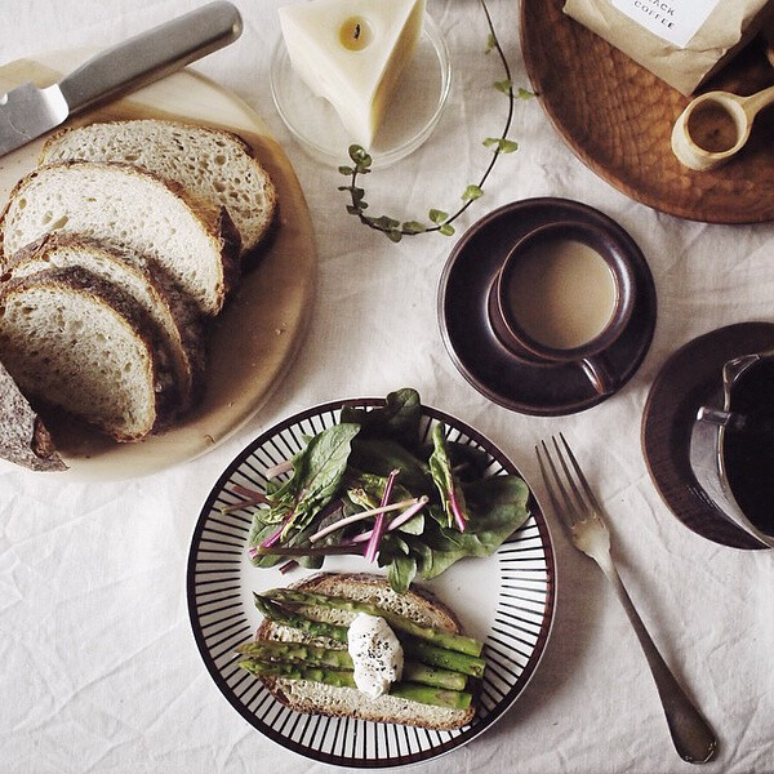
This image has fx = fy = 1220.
From the viewpoint of this photo, the striped ceramic plate seen at [466, 587] is 69.9 centimetres away.
A ruler laid along the green asparagus spear seen at [350, 681] would read about 13.1 centimetres.
A straight line from the brown saucer seen at [488, 347] to the striped ceramic plate seen at [466, 587] would be 13.8 centimetres long.
The camera is separated from the slice of bread seen at [179, 163] by 69.7 centimetres.
